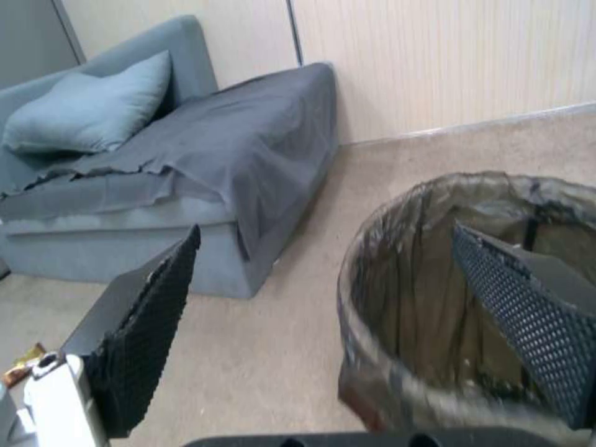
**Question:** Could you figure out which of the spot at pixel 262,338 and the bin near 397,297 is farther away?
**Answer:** the spot at pixel 262,338

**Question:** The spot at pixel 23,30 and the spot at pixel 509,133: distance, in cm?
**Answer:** 219.7 cm

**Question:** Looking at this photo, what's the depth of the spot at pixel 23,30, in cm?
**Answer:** 151.1 cm

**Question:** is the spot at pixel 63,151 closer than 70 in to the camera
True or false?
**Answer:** true

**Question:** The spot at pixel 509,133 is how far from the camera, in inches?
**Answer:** 40.7 in

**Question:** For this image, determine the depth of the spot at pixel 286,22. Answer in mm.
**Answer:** 1232 mm

